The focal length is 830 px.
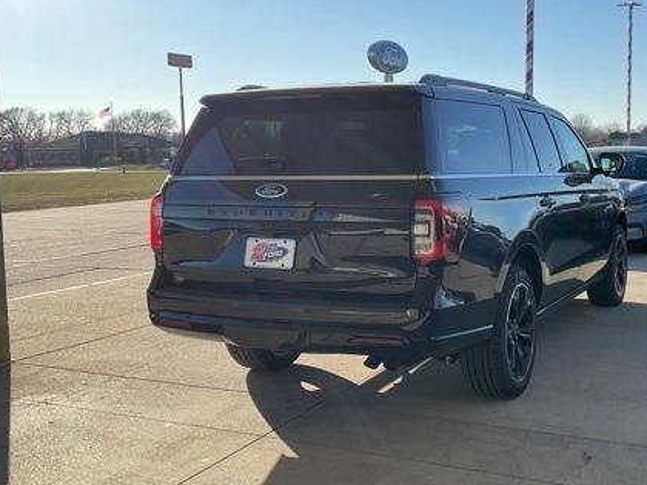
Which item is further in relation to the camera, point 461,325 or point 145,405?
point 145,405

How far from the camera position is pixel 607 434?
442 centimetres

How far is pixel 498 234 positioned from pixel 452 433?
1.15 meters

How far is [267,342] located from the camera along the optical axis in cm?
434

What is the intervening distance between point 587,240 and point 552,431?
2.56 metres

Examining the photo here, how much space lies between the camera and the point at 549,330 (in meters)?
7.03

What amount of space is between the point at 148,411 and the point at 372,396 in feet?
4.54

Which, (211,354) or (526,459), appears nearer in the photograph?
(526,459)

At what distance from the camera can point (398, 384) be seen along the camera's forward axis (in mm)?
5591

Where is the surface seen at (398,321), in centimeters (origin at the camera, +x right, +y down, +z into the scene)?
(37, 39, 405)

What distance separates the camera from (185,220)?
4.68m

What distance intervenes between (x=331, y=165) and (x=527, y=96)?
2399 millimetres

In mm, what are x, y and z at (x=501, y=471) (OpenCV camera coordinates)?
(870, 1122, 4003)

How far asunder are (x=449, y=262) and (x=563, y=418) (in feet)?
4.37

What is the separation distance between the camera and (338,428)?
15.5 ft

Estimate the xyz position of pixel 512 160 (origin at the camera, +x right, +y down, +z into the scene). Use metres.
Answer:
(1.23, -0.53, 5.28)

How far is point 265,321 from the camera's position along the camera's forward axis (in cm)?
433

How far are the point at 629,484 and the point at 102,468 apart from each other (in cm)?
258

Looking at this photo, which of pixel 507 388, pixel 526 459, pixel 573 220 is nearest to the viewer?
pixel 526 459

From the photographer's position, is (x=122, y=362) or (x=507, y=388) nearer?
(x=507, y=388)

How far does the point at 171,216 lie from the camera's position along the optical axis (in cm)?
474

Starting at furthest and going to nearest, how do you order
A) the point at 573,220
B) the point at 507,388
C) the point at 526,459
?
the point at 573,220, the point at 507,388, the point at 526,459

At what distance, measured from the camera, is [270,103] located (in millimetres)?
4702
